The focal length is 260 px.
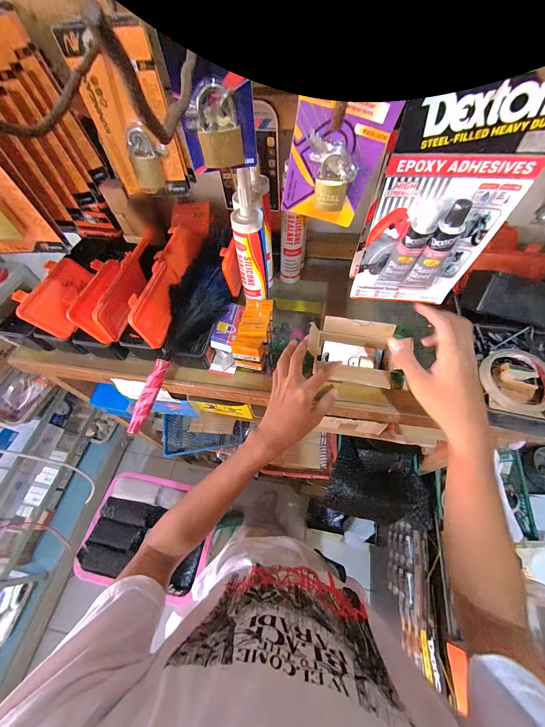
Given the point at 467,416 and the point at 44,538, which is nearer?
the point at 467,416

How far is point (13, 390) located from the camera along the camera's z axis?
3.207 feet

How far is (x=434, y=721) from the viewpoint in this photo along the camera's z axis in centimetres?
22.4

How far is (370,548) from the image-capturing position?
1293mm

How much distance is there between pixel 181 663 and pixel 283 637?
0.098 m

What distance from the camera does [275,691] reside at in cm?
19.9

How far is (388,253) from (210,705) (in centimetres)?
38.6

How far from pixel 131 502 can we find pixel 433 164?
1141 millimetres

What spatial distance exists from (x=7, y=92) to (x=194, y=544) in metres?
0.505

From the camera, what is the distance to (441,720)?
22.5cm

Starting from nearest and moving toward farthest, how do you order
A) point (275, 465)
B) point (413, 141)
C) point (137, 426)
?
1. point (413, 141)
2. point (137, 426)
3. point (275, 465)

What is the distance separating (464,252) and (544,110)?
3.66 inches

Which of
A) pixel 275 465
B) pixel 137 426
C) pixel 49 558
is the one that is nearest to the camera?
pixel 137 426

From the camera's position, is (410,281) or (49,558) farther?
(49,558)

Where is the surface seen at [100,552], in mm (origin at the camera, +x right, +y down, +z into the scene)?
(-551, 605, 832)

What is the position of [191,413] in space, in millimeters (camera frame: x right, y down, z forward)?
(-223, 139, 714)

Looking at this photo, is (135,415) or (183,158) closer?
(183,158)

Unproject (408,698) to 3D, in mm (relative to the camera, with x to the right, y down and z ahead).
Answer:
(132, 325, 252)

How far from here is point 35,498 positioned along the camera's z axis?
120.6 centimetres

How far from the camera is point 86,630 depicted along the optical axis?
0.248 meters

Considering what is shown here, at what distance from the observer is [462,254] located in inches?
8.93

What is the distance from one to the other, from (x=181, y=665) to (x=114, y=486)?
0.884m

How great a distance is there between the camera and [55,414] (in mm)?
1132
